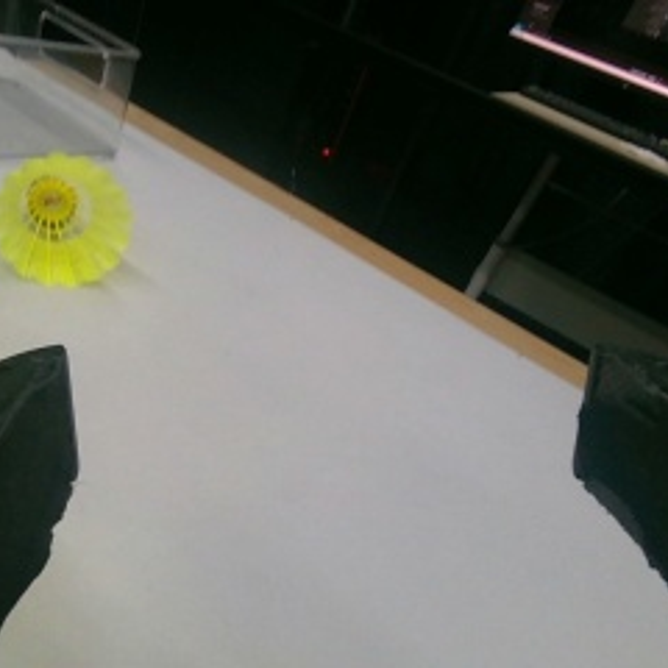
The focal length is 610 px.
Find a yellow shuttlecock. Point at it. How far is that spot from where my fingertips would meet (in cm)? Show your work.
Where the fingertips would meet: pixel (319, 369), depth ≈ 11.2 cm
Yellow shuttlecock: pixel (62, 221), depth ≈ 30.1 cm
Forward = object depth - fingertip depth = 30.1 - 11.2 = 18.9 cm
Right of the fingertips ≈ -11.3 cm
Down from the fingertips ≈ -6.3 cm
Total distance = sqrt(forward^2 + right^2 + down^2) = sqrt(18.9^2 + (-11.3)^2 + (-6.3)^2) = 22.9 cm
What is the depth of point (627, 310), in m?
1.626
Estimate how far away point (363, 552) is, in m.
0.229
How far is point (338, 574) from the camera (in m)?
0.217
